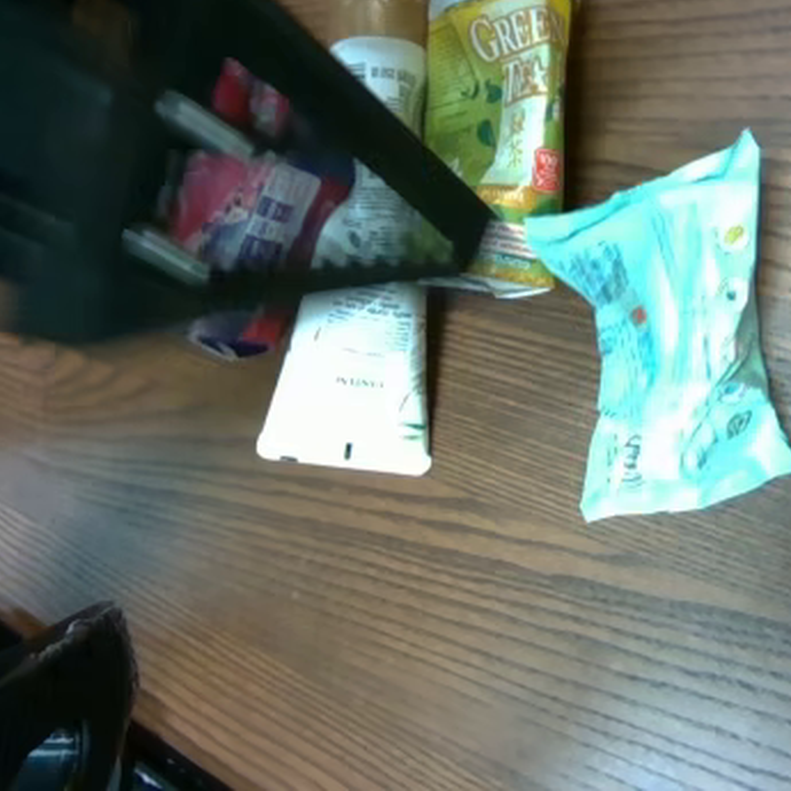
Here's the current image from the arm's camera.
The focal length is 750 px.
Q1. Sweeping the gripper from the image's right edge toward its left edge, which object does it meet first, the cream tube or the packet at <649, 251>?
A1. the packet

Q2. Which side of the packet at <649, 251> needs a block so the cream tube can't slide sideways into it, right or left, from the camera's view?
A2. left

